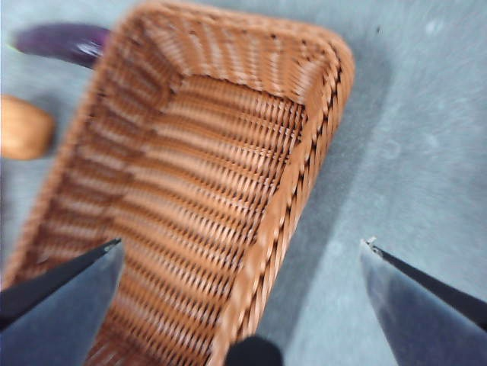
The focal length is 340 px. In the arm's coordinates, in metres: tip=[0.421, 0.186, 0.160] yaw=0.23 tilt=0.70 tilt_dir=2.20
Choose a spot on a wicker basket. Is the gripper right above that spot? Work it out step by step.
Wicker basket: pixel (195, 146)
Where the gripper would land: (302, 260)
Offset right in the picture: about -0.086 m
Offset up in the picture: about 0.094 m
Picture right, in the arm's axes = (cos(yaw), sin(yaw)) = (cos(0.23), sin(0.23)) = (0.974, 0.228)
Picture up, in the arm's axes = (-sin(yaw), cos(yaw)) = (-0.228, 0.974)
Move = offset right * picture right + offset up * picture up = -0.086 * (0.974, 0.228) + 0.094 * (-0.228, 0.974) = (-0.105, 0.072) m
Goal = tip + move = (0.421, 0.186) + (-0.105, 0.072) = (0.316, 0.258) m
Distance to move = sqrt((-0.105)^2 + 0.072^2) = 0.127 m
Lined up (within 0.02 m)? 0.127 >= 0.02, so no
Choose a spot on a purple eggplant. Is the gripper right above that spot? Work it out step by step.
Purple eggplant: pixel (71, 42)
Where the gripper would land: (302, 260)
Offset right in the picture: about -0.207 m
Offset up in the picture: about 0.201 m
Picture right, in the arm's axes = (cos(yaw), sin(yaw)) = (cos(0.23), sin(0.23)) = (0.974, 0.228)
Picture up, in the arm's axes = (-sin(yaw), cos(yaw)) = (-0.228, 0.974)
Move = offset right * picture right + offset up * picture up = -0.207 * (0.974, 0.228) + 0.201 * (-0.228, 0.974) = (-0.247, 0.149) m
Goal = tip + move = (0.421, 0.186) + (-0.247, 0.149) = (0.174, 0.335) m
Distance to move = sqrt((-0.247)^2 + 0.149^2) = 0.288 m
Lined up (within 0.02 m)? 0.288 >= 0.02, so no
